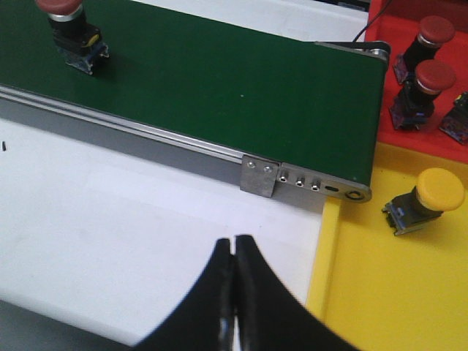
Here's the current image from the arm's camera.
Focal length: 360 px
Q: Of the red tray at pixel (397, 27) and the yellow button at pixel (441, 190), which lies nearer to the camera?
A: yellow button
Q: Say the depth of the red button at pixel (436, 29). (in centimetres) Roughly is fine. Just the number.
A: 38
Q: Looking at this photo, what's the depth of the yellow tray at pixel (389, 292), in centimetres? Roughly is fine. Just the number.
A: 33
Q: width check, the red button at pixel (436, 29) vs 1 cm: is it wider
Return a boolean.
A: True
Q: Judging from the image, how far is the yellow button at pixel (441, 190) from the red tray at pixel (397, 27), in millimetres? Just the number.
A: 299
